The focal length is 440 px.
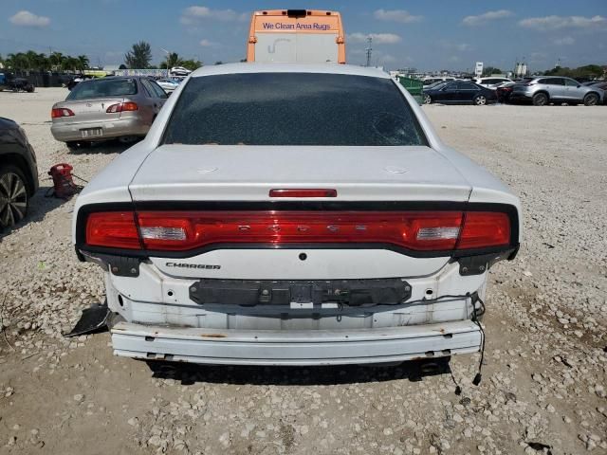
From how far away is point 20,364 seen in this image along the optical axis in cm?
267

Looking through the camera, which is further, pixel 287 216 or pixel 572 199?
pixel 572 199

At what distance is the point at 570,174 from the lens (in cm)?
826

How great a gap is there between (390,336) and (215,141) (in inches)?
57.3

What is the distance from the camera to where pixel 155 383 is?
2545 mm

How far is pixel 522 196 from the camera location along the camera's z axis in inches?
259

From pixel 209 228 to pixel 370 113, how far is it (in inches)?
57.0

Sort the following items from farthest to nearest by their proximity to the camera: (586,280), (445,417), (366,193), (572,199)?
(572,199) → (586,280) → (445,417) → (366,193)

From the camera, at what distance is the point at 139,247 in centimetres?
193

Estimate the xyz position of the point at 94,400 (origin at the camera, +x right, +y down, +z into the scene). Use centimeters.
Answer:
(-113, 94, 240)

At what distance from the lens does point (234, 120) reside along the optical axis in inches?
106

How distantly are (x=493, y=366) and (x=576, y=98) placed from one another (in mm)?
29294

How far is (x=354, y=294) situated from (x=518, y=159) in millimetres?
9125

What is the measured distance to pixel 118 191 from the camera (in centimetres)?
188

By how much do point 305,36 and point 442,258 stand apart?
8.35m

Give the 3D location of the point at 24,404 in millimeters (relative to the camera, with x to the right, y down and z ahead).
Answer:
(-1481, 938, 2350)

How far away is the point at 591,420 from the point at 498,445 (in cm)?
57

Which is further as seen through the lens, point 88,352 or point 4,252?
point 4,252

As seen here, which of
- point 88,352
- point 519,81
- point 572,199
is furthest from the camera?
point 519,81

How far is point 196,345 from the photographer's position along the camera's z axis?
1947mm

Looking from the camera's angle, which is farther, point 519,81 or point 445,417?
point 519,81

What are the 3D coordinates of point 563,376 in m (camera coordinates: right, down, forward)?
(1.55, 0.89, 2.64)

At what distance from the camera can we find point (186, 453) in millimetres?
2088
